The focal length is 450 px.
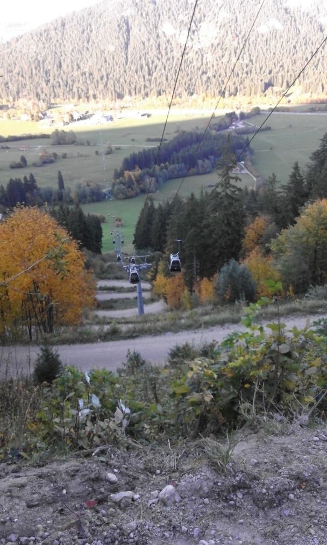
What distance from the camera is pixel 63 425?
338 centimetres

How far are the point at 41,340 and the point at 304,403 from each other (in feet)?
39.1

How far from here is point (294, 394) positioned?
12.4ft

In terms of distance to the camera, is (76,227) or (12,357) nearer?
(12,357)

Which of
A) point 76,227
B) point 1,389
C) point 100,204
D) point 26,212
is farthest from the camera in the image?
point 100,204

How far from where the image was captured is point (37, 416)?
372 centimetres

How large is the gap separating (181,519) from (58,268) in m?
2.94

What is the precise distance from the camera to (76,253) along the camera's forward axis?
23.0 metres

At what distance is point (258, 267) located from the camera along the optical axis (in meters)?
30.3

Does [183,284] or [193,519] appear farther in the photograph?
[183,284]

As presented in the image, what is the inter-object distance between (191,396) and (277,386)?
2.35ft

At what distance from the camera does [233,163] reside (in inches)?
1320

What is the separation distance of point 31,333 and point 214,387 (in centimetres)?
1358

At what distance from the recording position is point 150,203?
6384 centimetres

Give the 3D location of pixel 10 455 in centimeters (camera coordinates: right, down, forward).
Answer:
(-112, 134, 328)

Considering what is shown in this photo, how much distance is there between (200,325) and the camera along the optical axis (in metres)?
14.0

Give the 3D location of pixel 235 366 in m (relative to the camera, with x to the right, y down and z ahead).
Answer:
(0.59, 0.77, 3.68)

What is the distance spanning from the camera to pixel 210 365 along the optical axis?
3938 mm

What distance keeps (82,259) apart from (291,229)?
1292 cm

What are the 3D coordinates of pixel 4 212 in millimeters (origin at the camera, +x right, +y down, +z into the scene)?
(-18615, -7032, 52250)

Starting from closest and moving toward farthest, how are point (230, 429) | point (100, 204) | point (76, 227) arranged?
point (230, 429) → point (76, 227) → point (100, 204)

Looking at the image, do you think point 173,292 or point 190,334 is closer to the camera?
point 190,334

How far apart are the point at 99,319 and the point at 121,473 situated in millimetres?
17640
